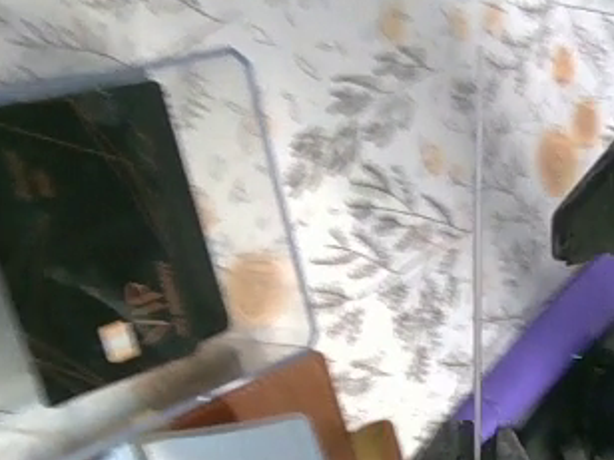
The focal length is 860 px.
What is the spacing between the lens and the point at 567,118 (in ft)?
1.606

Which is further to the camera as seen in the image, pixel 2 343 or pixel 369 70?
pixel 369 70

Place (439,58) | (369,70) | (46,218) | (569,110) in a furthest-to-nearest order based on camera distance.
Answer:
(569,110)
(439,58)
(369,70)
(46,218)

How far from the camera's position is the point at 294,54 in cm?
36.1

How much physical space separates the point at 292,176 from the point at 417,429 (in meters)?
0.135

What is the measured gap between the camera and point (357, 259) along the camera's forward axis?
37.9 centimetres

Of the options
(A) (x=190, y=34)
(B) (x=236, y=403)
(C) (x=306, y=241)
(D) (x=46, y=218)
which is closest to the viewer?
(D) (x=46, y=218)

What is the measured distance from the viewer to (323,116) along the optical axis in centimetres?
36.8

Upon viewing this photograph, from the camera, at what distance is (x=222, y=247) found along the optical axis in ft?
1.096

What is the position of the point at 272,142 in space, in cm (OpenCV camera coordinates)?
(-1.2, -3.3, 35.1)

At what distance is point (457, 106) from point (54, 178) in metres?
0.218

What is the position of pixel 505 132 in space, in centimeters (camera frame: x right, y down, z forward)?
(10.5, -5.2, 45.1)

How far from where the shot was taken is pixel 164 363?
0.946ft

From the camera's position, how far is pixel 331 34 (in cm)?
37.4

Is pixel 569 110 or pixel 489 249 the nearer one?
pixel 489 249

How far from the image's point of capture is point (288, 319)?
1.157ft

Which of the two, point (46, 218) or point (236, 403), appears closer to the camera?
point (46, 218)

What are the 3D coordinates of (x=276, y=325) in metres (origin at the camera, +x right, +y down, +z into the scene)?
(-0.011, 0.038, 0.349)

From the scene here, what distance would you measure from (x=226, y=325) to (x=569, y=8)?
306mm

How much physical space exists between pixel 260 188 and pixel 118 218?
3.09 inches

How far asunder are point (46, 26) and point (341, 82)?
0.404 ft

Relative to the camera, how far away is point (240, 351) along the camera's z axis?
1.105ft

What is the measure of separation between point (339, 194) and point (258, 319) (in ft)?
0.221
